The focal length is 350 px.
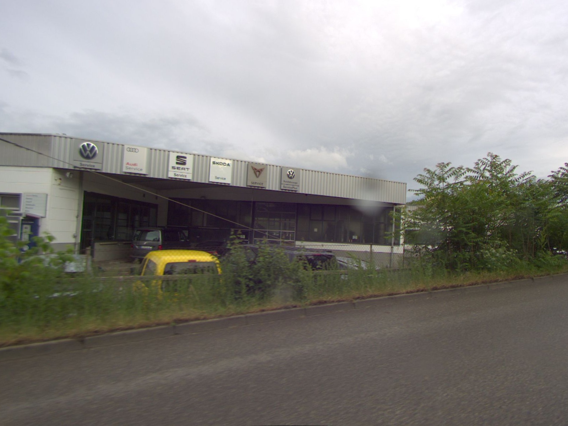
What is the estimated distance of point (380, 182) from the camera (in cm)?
2262

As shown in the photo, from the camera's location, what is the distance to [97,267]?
5.13 meters

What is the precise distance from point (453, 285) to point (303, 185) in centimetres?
1364

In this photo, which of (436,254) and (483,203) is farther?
(483,203)

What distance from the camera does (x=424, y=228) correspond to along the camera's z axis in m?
9.19

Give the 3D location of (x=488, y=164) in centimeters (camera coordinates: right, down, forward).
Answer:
(623, -142, 1050)

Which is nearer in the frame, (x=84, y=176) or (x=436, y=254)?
(x=436, y=254)

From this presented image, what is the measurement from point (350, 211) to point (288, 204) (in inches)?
170

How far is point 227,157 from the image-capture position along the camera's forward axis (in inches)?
730

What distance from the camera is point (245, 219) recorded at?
24.7 meters

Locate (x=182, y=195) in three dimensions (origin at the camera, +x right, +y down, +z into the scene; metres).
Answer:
(-7.28, -1.20, 25.40)

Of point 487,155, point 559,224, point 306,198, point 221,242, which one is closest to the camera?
point 221,242

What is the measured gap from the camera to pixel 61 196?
16.3 metres

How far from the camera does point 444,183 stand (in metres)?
8.99

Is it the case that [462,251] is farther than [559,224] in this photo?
No

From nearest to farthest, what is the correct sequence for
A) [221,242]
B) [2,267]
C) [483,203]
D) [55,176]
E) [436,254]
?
1. [2,267]
2. [221,242]
3. [436,254]
4. [483,203]
5. [55,176]

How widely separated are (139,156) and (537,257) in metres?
16.3

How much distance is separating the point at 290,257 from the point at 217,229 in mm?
20302

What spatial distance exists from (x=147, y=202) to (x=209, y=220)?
4.64 metres

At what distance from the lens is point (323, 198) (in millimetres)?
24065

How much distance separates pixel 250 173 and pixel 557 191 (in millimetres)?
13372

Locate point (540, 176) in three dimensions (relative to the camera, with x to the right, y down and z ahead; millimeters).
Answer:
(8177, -1112, 10940)

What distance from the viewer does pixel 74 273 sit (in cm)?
592
